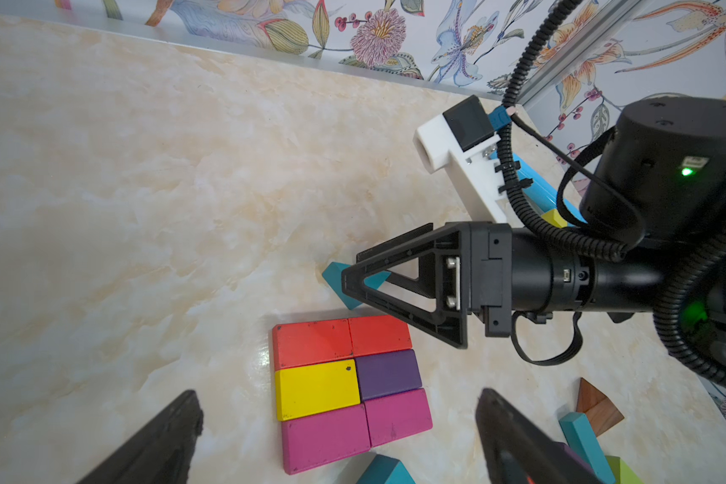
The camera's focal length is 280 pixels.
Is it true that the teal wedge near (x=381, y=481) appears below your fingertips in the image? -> yes
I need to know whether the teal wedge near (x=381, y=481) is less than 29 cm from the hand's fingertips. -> yes
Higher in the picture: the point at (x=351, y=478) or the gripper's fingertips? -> the gripper's fingertips
